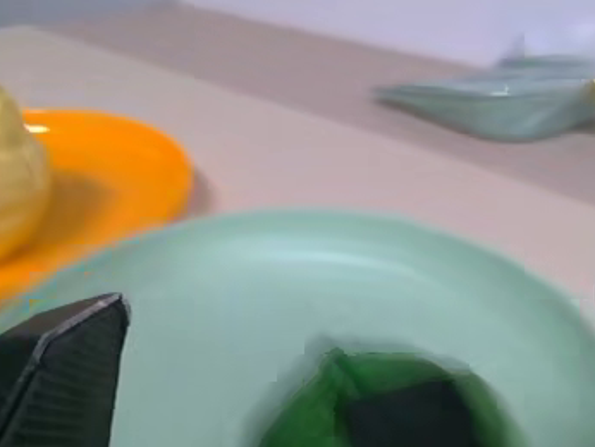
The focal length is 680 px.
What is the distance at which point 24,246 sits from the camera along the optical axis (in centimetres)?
29.3

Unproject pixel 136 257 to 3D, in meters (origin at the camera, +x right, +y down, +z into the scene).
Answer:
(-0.062, 0.013, 0.262)

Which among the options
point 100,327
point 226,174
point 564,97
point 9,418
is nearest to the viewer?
point 9,418

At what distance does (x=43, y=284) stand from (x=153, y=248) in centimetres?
4.6

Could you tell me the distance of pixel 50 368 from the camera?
71 mm

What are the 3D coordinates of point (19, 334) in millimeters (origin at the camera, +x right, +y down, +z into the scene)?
(-32, 13, 76)

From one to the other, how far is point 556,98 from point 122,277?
0.321m

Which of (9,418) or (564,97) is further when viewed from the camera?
(564,97)

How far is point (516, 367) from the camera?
0.666ft

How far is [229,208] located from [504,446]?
19.1cm

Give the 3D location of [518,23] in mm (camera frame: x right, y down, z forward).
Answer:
(175, -158, 549)

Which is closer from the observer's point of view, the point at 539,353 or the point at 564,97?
the point at 539,353

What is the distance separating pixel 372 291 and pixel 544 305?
0.062m

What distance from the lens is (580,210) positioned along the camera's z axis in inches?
13.13

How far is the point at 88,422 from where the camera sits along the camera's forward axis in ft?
0.263

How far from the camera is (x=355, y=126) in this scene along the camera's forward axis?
443 mm

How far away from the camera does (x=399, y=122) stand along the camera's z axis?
0.447 metres

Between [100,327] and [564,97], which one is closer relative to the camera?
[100,327]

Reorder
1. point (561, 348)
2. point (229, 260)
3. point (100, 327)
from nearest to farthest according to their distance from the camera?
point (100, 327)
point (561, 348)
point (229, 260)

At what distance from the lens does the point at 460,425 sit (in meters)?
0.158

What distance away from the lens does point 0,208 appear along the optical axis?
26.9 cm

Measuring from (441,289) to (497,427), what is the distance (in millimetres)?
80
